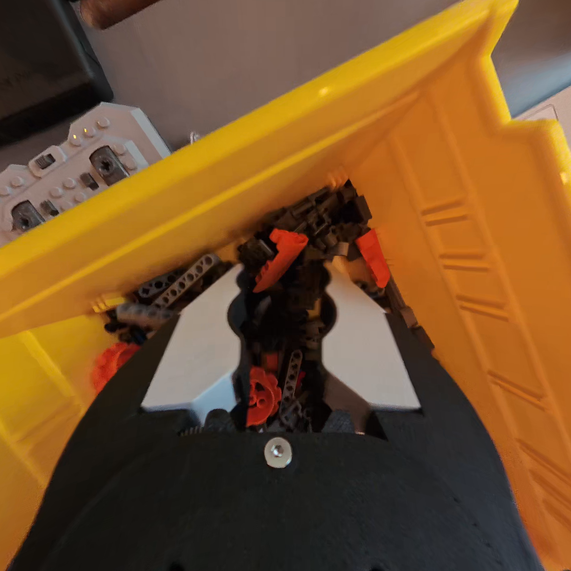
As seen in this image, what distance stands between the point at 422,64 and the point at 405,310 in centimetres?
13.4

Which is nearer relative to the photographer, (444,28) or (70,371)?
(444,28)

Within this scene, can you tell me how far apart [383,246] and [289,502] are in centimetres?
14.6

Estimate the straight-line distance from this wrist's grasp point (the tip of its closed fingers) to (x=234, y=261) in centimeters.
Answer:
3.4

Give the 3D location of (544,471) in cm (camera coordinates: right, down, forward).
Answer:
(13.8, 9.8, 12.7)

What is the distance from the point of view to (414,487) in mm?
45

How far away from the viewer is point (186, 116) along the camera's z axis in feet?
0.495

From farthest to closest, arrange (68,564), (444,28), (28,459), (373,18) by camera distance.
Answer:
(373,18)
(28,459)
(444,28)
(68,564)

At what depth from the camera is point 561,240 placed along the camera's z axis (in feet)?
0.234

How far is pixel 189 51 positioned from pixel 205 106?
31mm

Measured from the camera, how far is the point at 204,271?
0.457 ft

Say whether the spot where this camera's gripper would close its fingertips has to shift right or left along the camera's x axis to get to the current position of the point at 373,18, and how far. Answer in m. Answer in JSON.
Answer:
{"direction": "right", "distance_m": 0.055}

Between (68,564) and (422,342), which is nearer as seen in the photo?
(68,564)

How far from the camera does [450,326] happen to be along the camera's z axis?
137 millimetres

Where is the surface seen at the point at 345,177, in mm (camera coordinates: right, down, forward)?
(34, -60, 135)

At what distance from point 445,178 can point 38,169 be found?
0.615 ft

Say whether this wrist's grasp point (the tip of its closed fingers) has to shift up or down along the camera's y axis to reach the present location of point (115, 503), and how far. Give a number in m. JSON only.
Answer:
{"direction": "down", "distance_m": 0.054}

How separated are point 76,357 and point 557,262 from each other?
0.686 ft

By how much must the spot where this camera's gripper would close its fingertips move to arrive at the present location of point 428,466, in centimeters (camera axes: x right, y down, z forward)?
(3.1, 5.3, -10.2)

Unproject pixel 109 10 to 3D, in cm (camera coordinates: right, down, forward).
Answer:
(-10.6, -16.5, 14.4)

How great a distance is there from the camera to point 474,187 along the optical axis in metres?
0.086

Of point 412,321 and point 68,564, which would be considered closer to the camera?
point 68,564

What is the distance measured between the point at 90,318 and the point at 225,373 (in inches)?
4.96

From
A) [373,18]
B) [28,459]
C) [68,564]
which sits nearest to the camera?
[68,564]

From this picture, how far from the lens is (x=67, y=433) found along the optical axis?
0.110 m

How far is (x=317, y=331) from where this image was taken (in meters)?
0.160

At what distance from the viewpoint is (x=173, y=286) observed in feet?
0.472
